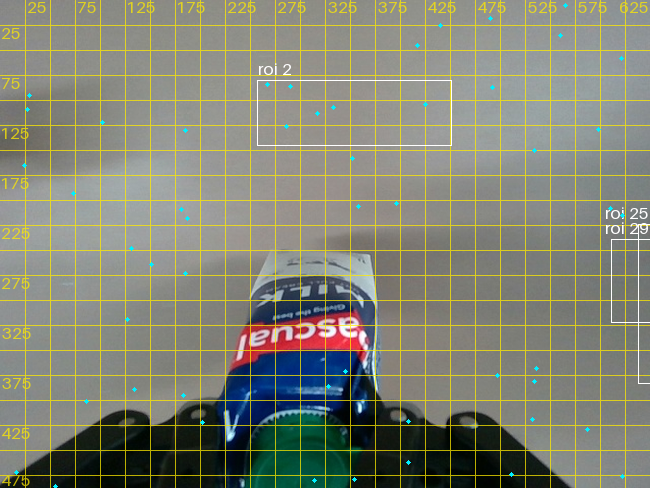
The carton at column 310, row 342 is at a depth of 14 cm.
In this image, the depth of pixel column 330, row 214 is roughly 39 cm.
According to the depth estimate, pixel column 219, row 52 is 36 cm from the camera.
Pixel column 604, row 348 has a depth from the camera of 42 cm.
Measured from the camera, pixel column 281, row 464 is 11 cm away.
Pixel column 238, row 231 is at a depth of 39 cm.
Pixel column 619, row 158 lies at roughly 39 cm from the camera.
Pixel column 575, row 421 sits 43 cm from the camera.
